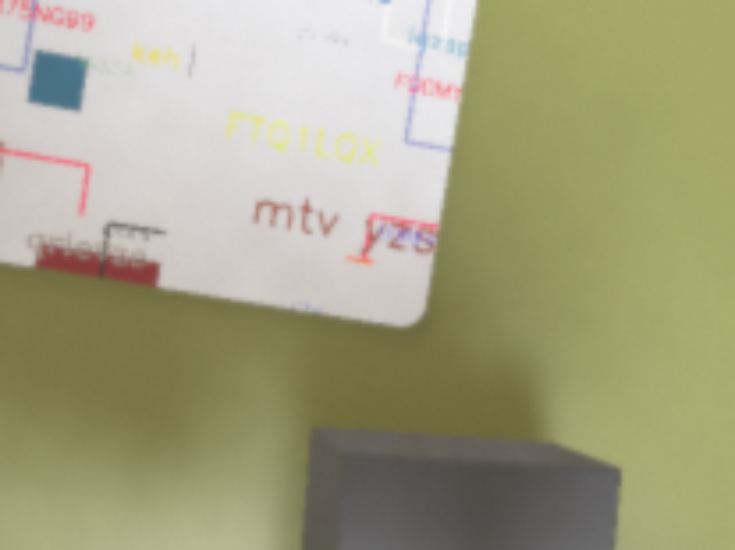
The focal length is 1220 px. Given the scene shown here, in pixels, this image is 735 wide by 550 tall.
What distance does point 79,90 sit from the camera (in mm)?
160

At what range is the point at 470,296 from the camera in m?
0.17

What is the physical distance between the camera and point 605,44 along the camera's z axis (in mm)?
175

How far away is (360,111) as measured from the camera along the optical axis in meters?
0.17

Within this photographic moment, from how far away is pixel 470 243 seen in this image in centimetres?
17.1

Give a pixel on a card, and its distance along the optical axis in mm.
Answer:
(126,72), 162 mm

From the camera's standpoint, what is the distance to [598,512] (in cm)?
14.8

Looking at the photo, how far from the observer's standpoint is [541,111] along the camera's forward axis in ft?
0.57

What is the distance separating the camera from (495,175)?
6.78 inches
